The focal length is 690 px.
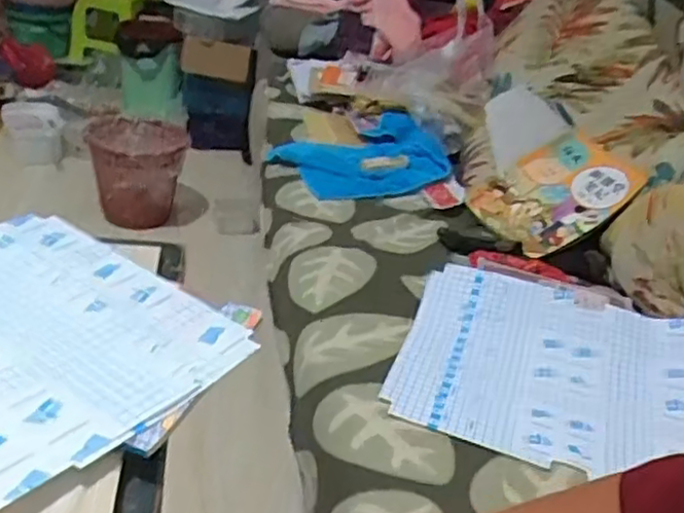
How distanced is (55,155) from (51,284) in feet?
5.599

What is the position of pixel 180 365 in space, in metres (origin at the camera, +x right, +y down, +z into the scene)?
(-0.125, 0.084, 0.533)

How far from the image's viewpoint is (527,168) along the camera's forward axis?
1200 mm

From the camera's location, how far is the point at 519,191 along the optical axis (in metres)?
1.193

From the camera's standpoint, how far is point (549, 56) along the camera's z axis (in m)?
1.467

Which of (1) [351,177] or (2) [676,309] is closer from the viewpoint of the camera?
(2) [676,309]

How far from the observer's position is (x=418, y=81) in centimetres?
150.7

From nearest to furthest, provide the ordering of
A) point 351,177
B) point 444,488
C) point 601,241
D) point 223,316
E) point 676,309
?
point 223,316 → point 444,488 → point 676,309 → point 601,241 → point 351,177

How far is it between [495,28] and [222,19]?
102.9cm

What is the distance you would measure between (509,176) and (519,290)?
35.4cm

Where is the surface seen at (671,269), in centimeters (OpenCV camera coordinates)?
(45.7, 1.9, 95.3)

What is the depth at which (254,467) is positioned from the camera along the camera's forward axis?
1.275 m

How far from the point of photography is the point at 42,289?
58.0 centimetres

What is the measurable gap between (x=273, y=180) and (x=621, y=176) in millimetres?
620

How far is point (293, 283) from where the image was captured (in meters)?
0.999

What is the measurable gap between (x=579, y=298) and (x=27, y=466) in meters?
0.721

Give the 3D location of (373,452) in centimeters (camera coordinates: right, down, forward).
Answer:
(3.3, 20.3, 71.2)

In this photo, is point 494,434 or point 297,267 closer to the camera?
point 494,434

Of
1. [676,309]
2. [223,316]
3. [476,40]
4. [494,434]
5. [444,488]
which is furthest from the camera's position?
[476,40]

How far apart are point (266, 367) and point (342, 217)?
32.6 cm

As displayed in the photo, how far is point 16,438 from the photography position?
44.0cm

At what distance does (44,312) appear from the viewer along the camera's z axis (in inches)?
21.91

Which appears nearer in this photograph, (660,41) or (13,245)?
(13,245)
